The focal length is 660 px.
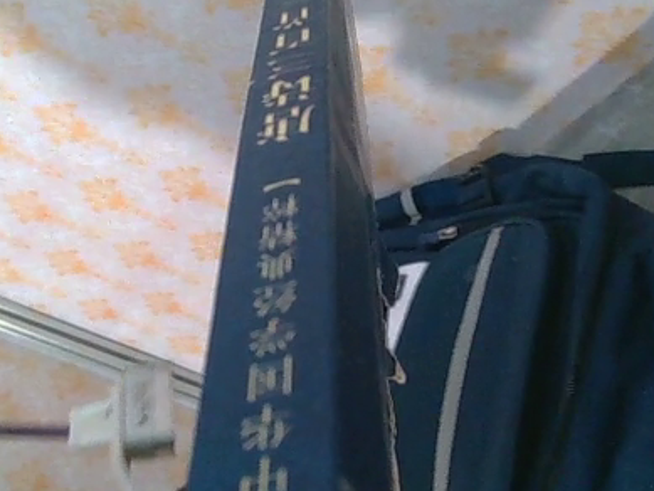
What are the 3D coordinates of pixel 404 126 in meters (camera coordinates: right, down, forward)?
(0.067, -0.102, 0.579)

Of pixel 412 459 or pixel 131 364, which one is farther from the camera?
pixel 131 364

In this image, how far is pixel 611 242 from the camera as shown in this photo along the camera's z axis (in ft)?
1.198

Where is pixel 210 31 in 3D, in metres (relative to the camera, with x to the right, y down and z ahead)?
(-0.091, -0.168, 0.534)

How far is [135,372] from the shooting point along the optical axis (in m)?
0.315

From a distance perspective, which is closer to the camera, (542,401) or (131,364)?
(542,401)

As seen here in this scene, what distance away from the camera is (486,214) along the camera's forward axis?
507mm

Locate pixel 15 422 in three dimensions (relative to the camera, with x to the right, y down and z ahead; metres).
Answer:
(-0.393, 0.224, 0.820)

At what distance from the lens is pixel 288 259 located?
70 mm

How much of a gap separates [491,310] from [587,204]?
3.43 inches

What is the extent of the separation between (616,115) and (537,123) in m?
0.070

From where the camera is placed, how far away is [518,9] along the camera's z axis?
19.10 inches

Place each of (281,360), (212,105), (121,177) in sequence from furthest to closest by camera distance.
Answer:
(121,177), (212,105), (281,360)

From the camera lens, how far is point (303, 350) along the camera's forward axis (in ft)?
0.199

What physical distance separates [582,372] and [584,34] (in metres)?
0.278

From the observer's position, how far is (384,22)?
508 millimetres

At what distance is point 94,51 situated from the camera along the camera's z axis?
562 mm

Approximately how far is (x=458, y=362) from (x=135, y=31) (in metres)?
0.363

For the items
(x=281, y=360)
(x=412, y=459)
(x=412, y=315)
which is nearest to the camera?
(x=281, y=360)

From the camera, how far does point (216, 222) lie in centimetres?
70.8

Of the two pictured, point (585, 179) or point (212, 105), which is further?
point (212, 105)

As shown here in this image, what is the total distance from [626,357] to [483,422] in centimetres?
9.2

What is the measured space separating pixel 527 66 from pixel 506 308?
8.49 inches
